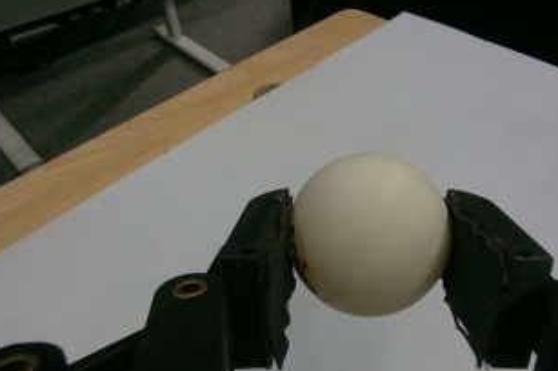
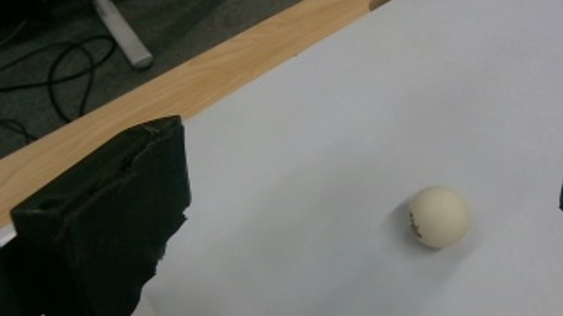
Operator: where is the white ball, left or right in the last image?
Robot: right
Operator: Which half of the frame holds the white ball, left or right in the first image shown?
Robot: right
